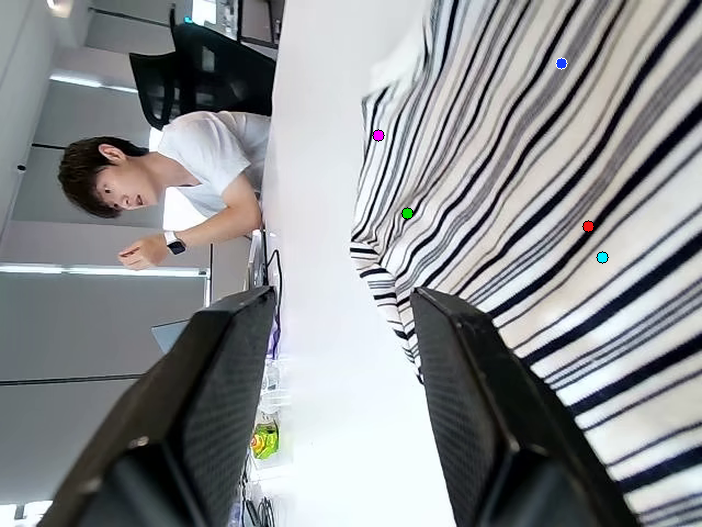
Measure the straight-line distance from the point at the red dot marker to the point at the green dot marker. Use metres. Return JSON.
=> {"value_m": 0.125}
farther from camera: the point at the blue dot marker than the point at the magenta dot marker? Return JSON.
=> {"value": false}
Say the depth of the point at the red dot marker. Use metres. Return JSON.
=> {"value_m": 0.117}
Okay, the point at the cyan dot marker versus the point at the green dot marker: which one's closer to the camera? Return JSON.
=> {"value": "point at the cyan dot marker"}
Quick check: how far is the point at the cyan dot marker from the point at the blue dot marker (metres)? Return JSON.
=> {"value_m": 0.077}
